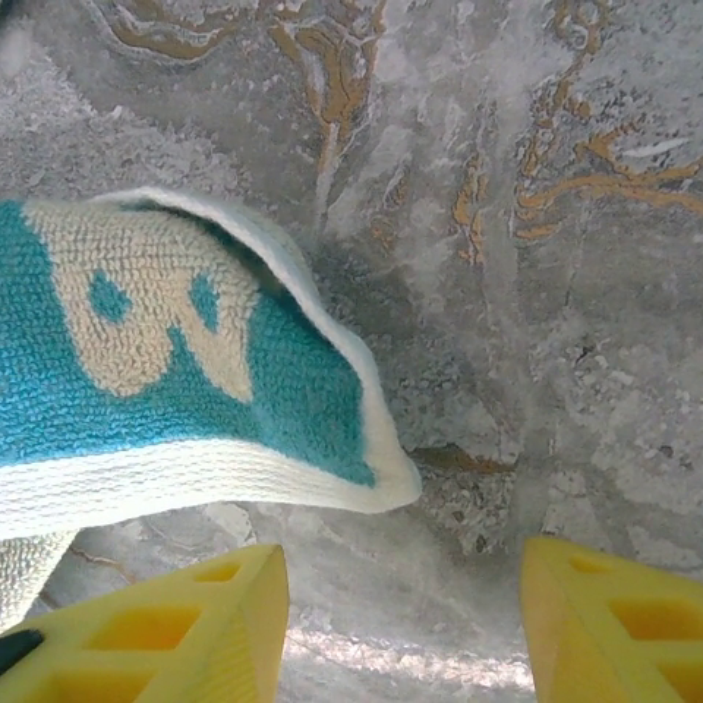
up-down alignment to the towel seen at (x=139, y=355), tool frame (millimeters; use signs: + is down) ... -30
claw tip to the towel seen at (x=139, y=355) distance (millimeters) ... 57
